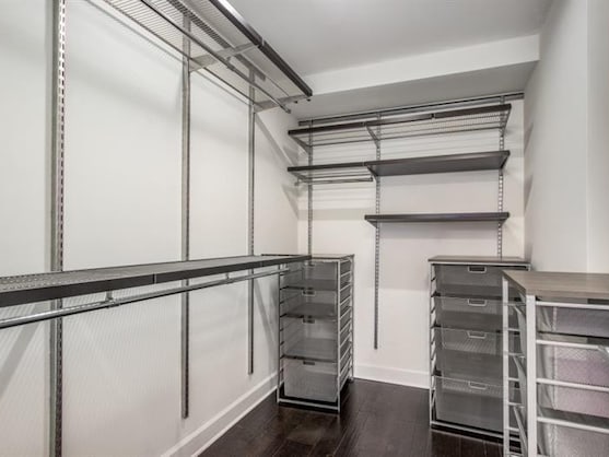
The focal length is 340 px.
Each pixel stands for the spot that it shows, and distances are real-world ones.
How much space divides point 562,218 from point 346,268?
4.85ft

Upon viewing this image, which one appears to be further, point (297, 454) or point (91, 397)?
point (297, 454)

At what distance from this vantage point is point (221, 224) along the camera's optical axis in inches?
81.8

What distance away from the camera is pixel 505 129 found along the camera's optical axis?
252 centimetres

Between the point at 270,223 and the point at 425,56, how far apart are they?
161 cm

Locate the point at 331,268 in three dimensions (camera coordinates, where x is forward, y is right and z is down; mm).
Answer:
(2589, 211, 308)

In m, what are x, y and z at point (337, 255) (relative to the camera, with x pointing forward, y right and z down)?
(2.79, 0.27, 0.22)

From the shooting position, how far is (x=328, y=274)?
2618 millimetres

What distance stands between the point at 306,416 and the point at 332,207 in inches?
65.7

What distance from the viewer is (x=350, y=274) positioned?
2.84 m

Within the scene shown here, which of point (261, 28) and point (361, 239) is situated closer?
point (261, 28)

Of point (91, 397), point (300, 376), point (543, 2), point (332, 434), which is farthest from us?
point (300, 376)

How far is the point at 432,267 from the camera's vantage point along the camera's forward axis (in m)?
2.25

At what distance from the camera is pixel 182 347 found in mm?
1759

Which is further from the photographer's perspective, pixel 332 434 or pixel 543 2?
pixel 332 434

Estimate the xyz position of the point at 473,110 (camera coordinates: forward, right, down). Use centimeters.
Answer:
(223, 113, -78)

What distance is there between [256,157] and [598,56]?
1.89m

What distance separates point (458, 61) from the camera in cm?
219

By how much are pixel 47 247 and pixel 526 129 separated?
286cm

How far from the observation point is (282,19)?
190cm

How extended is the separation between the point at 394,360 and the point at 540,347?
1.79 meters

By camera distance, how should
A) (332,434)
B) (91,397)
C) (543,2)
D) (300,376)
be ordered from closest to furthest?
(91,397) < (543,2) < (332,434) < (300,376)

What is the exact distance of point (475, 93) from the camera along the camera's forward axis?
8.25 feet
